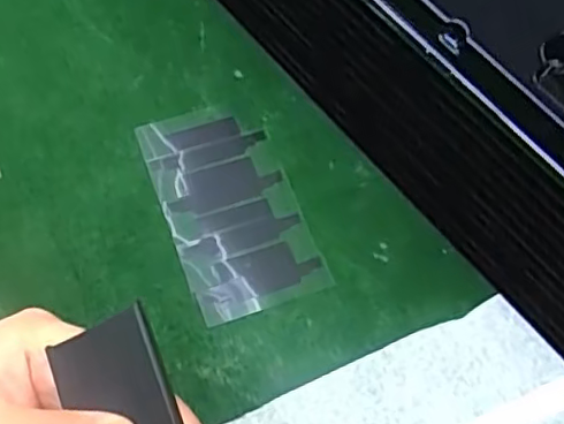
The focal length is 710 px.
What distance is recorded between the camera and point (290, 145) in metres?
0.316

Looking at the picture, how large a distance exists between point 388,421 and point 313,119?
0.446ft

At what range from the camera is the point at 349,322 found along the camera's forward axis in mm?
286

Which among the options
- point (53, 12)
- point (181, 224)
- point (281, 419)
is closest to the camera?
point (281, 419)

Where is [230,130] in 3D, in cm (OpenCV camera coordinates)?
(-2.3, -3.6, 31.4)

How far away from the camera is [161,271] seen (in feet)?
0.932

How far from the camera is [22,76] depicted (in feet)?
1.021

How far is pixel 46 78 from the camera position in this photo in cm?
31.1

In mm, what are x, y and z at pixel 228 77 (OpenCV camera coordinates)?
(-25, -61, 326)

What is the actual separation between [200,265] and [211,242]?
0.037ft

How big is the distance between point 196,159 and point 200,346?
83mm

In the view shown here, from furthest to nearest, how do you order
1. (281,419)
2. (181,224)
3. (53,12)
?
(53,12), (181,224), (281,419)

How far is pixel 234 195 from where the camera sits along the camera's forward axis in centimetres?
30.3

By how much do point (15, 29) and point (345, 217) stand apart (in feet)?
0.565

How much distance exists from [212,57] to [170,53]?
0.063 ft

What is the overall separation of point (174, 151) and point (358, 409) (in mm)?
133

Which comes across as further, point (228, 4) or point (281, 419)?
point (228, 4)

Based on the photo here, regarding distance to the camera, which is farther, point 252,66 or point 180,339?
point 252,66

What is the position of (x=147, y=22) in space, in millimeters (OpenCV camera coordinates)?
(-63, -89, 334)

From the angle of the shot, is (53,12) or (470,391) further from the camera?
(53,12)

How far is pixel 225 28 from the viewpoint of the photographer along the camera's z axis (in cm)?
33.9

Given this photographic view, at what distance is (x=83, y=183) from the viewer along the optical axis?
0.296m

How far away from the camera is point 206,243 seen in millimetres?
292
